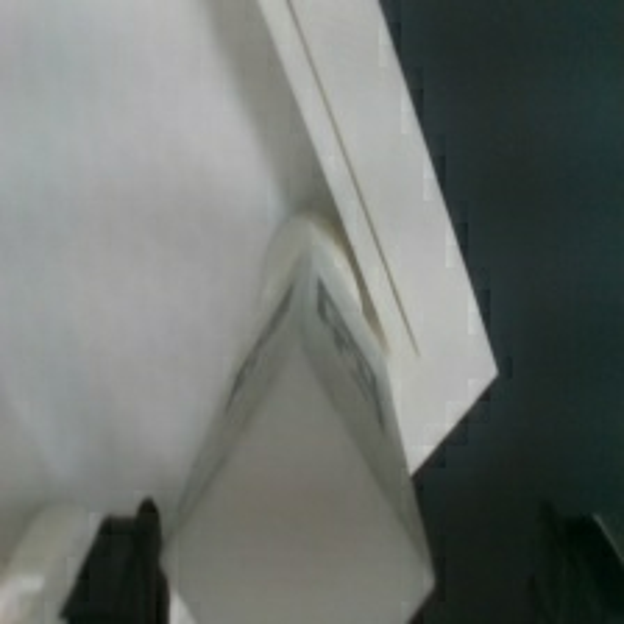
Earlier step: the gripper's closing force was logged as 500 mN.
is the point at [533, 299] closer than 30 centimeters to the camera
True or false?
True.

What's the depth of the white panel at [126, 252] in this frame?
Roughly 15.7 centimeters from the viewpoint.

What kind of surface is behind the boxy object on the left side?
It is a plain, pale, smooth-looking surface.

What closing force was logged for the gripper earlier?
The gripper's closing force was logged as 500 mN.

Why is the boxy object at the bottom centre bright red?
It isn't red; it's pale grey-white.

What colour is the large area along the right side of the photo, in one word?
Dark

